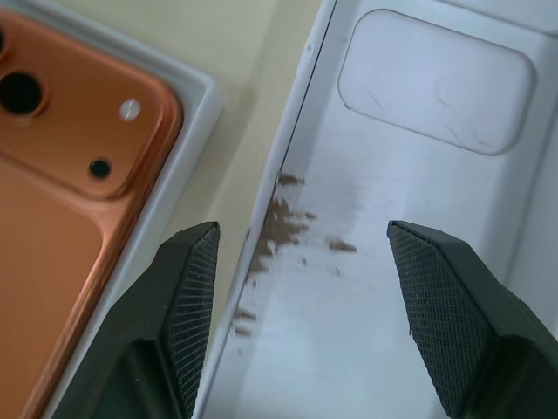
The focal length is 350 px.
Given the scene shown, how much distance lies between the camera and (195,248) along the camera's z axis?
7.8 centimetres

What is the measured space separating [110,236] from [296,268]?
0.211 feet

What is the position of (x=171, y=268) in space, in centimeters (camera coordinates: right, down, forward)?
(-2.1, 1.2, 7.1)

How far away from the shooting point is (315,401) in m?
0.122

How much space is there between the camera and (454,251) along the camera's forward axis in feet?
0.241

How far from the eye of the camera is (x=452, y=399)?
69mm

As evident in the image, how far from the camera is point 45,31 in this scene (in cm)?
11.4

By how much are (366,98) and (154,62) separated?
0.255 feet

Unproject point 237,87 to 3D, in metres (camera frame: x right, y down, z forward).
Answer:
(-0.014, -0.046, 0.129)

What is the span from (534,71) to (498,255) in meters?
0.070

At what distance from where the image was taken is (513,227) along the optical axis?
12.5 cm

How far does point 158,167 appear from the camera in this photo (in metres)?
0.117

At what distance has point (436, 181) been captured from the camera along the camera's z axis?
12.7 centimetres

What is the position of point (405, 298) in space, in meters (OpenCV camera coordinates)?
(0.036, 0.025, 0.095)

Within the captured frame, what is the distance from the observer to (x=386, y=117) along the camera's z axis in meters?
0.128

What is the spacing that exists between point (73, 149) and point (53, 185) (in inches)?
0.54

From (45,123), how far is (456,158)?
14.5cm

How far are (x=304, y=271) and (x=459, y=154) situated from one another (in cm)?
7.2
